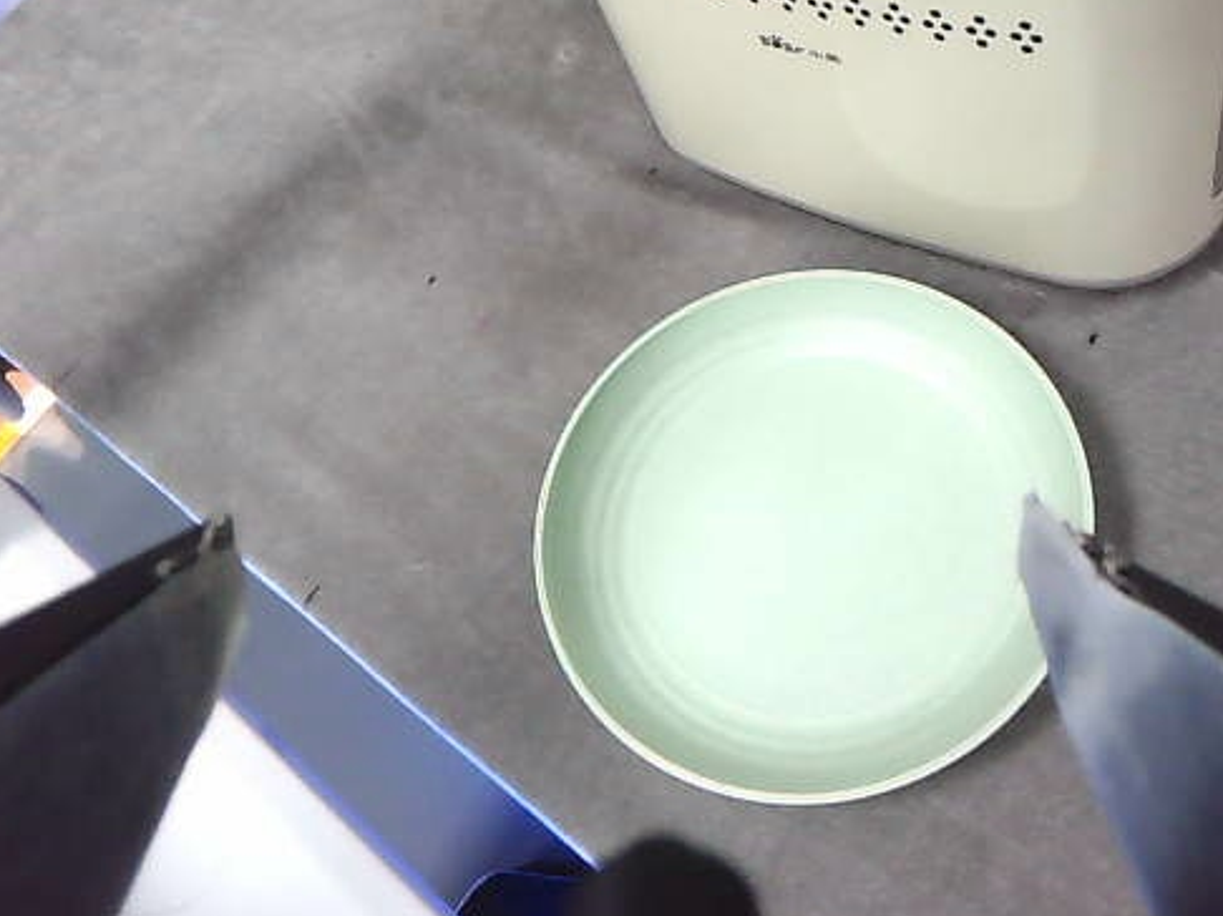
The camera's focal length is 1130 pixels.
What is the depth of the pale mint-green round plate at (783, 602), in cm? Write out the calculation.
Physical size ~ 19.8 cm
Edge pixels: (724, 790), (892, 279)
Size in the image = sqrt((892 - 724)**2 + (790 - 279)**2) = 538 px
Distance from the camera = focal length * physical size / size in the image = 1130 * 19.8 / 538 = 41.6 cm
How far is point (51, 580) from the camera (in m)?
0.525
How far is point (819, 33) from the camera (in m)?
0.371
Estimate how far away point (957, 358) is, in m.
0.430
